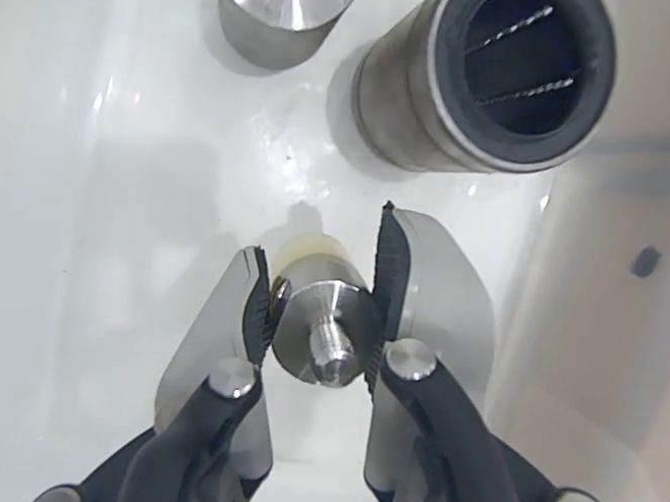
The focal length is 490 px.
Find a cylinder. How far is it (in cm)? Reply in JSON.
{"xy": [499, 77], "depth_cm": 14.9}
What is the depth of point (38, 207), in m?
0.160
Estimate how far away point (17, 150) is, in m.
0.152
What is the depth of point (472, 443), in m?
0.075
